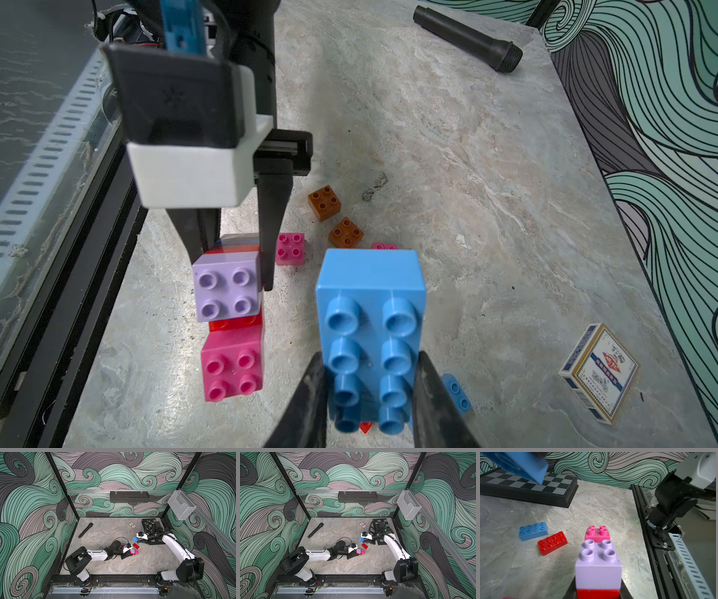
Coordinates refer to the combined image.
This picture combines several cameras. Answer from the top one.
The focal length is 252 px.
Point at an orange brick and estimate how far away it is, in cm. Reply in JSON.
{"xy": [324, 202], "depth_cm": 31.7}
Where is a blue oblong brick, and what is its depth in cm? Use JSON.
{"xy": [369, 286], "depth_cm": 7.7}
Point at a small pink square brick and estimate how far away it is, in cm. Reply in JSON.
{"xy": [290, 249], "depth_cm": 28.9}
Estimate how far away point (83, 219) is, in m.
0.282
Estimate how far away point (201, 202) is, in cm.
9.1
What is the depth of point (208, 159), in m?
0.084
